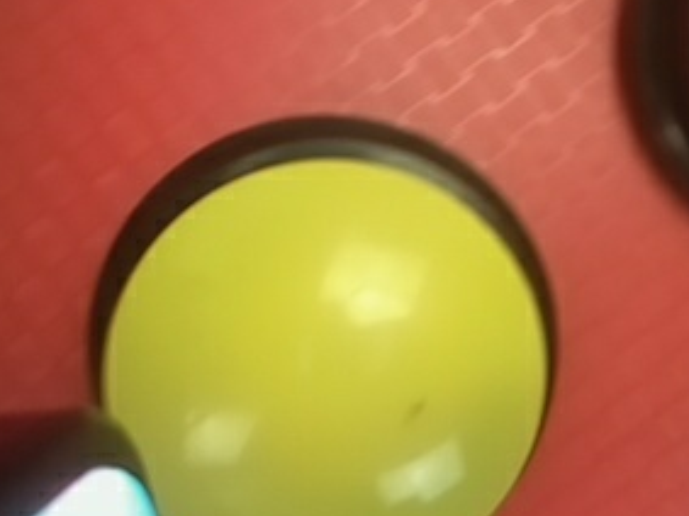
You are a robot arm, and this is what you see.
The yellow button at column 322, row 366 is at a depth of 0.130m.
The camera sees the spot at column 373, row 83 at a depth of 0.158m.
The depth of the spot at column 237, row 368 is 0.131m.
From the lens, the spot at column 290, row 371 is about 0.130m away.
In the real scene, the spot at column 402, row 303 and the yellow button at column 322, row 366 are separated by 0.016m, point to point.
